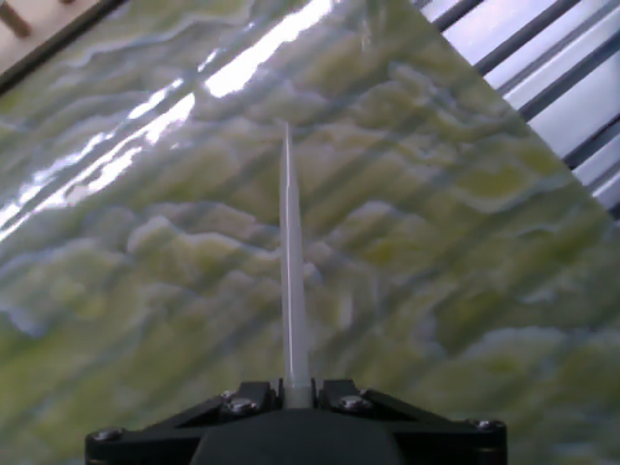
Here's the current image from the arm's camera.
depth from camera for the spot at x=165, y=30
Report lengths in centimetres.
About 38.6 centimetres.
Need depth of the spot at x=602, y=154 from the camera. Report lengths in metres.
About 0.345 metres from the camera.
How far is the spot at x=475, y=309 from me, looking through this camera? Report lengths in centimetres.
33.4 centimetres or so.
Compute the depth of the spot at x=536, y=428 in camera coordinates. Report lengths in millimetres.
Somewhere near 320 millimetres.
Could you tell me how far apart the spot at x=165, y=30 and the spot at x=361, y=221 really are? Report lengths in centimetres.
Roughly 18.3 centimetres.
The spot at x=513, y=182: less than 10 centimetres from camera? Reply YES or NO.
NO
